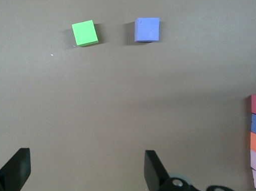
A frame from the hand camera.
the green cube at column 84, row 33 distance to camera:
544 mm
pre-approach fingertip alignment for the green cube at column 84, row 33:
32 mm left, 178 mm up
